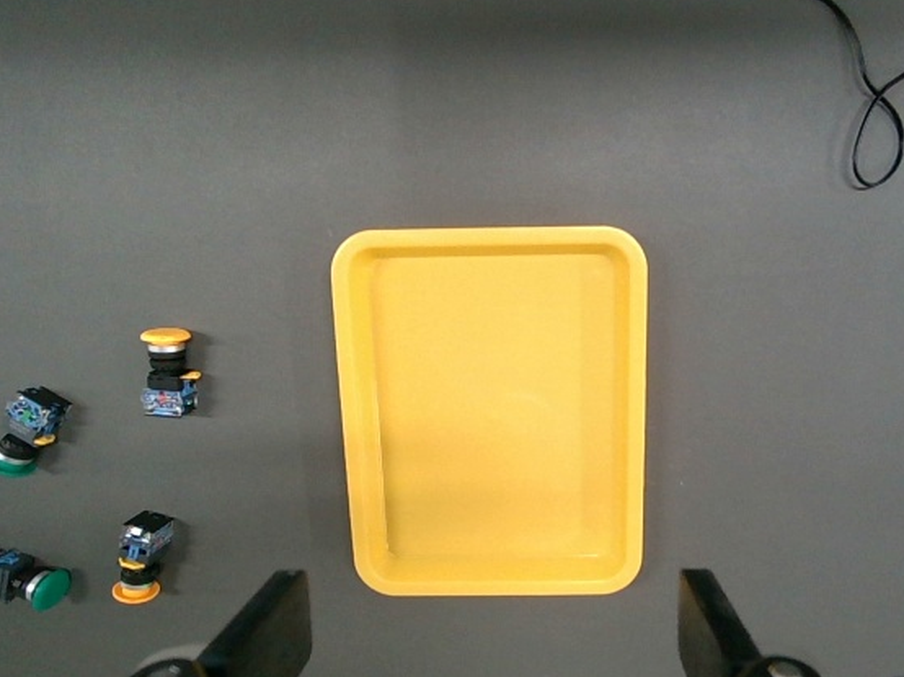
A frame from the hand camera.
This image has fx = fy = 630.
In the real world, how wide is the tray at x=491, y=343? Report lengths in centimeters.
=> approximately 26.2 centimeters
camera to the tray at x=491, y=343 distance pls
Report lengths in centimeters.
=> approximately 56.6 centimeters
